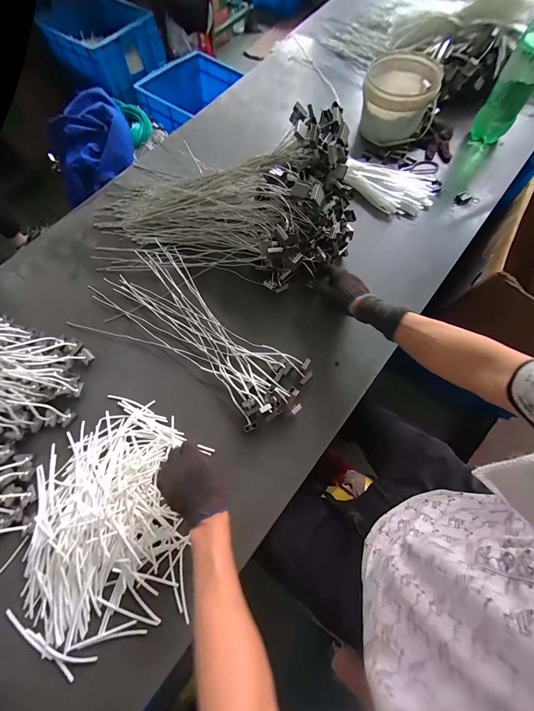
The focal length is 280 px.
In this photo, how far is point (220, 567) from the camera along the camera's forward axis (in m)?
0.378

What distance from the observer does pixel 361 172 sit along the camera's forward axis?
2.692ft

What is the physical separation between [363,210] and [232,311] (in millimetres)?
486

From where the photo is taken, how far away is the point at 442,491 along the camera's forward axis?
0.447 metres

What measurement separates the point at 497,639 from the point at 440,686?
66mm

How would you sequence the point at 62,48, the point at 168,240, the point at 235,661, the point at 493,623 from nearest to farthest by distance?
the point at 493,623 < the point at 235,661 < the point at 168,240 < the point at 62,48

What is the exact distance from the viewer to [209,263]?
72.6 cm

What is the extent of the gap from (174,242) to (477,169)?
99.9 cm

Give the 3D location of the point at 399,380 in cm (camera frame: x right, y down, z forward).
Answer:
(66.3, 12.7, 138.1)

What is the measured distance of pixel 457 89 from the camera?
0.899 meters

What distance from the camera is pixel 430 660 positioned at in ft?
0.760

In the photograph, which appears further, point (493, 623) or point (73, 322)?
point (73, 322)

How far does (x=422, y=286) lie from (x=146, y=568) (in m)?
1.169

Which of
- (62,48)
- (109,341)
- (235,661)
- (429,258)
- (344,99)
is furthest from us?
(62,48)

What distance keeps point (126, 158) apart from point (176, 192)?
1.856ft

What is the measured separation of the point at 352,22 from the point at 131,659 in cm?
247.9

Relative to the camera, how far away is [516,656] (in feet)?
0.584

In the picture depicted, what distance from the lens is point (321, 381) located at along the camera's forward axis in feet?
2.159

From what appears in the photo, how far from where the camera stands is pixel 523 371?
13.85 inches

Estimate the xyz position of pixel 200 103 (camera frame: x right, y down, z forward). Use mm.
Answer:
(-412, -1561, 1707)

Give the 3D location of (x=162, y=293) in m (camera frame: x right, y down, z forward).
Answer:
(-0.269, -0.160, 0.711)

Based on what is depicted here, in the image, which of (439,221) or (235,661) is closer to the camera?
(235,661)
